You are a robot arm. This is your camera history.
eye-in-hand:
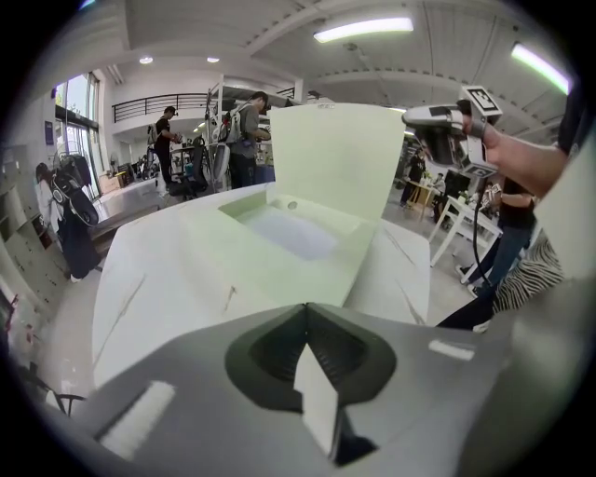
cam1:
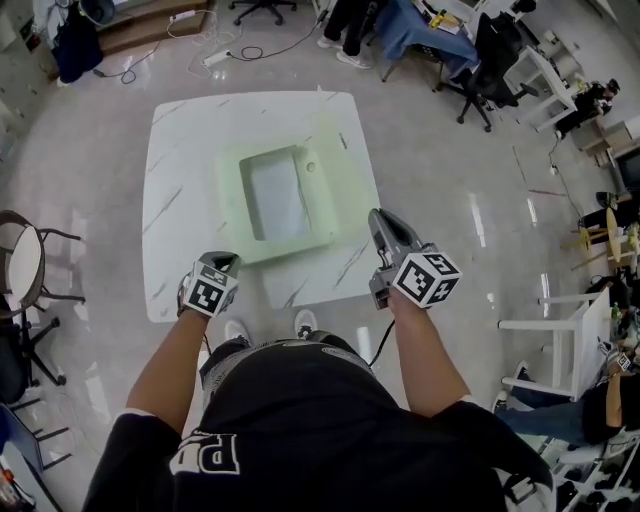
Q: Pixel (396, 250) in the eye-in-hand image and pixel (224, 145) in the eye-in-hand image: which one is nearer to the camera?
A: Going with pixel (396, 250) in the eye-in-hand image.
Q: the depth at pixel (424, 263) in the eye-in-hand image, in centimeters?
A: Somewhere near 25.7 cm.
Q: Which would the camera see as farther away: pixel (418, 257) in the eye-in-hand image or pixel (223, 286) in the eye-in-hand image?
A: Pixel (418, 257) in the eye-in-hand image is further away.
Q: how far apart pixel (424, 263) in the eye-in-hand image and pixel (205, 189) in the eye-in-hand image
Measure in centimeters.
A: It comes to 258.4 cm.
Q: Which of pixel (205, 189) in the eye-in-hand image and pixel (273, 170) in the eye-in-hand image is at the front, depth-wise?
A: pixel (273, 170) in the eye-in-hand image
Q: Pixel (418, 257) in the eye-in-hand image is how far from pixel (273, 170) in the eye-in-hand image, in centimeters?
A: They're about 177.2 cm apart.
